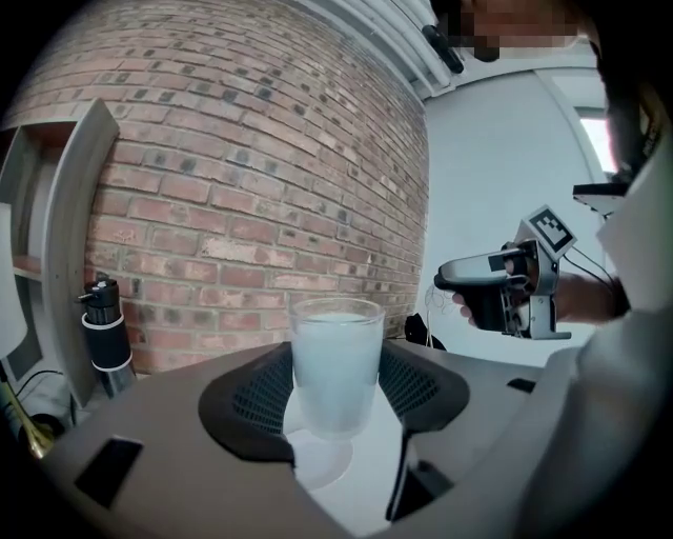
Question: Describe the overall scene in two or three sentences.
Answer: A translucent cup stands between the dark, perforated jaws of a gripper, in front of a brick wall. On the right, a person holds a handheld device with a black-and-white square marker on it. A black bottle and a grey shelf unit are on the left.

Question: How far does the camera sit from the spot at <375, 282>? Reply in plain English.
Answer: Relative to the camera, the spot at <375, 282> sits at a depth of 67.3 cm.

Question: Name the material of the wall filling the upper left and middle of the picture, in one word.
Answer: Brick

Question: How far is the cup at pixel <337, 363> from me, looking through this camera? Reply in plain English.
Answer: The distance from the camera to the cup at pixel <337, 363> is 7.3 cm.

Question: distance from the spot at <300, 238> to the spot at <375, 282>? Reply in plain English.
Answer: The direct distance between the spot at <300, 238> and the spot at <375, 282> works out to 39.0 cm.

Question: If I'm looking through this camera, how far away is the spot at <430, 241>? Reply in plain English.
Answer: In this image, the depth of the spot at <430, 241> is roughly 94.4 cm.

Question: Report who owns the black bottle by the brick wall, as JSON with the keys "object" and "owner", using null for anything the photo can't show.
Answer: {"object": "black bottle", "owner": null}

